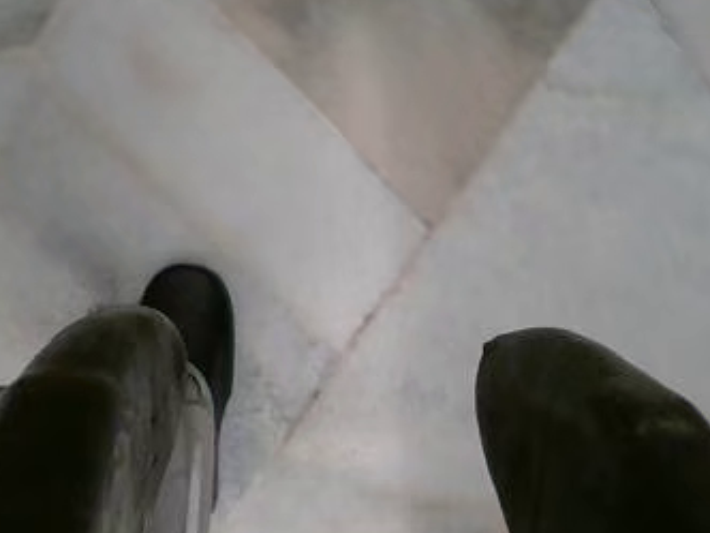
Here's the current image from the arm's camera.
distance from the surface at x=311, y=165 to the surface at x=386, y=375?
A. 2.1 centimeters
B. 8.2 centimeters
C. 4.1 centimeters
D. 16.4 centimeters
-> D.
How much distance lies between the surface at x=595, y=210 and the surface at x=542, y=285, point to point?
A. 3.1 centimeters
B. 0.7 centimeters
C. 1.4 centimeters
D. 6.7 centimeters
-> D.
Is the separation between the surface at x=311, y=165 and the camera under 86 centimeters?
A. Yes
B. No
-> A.
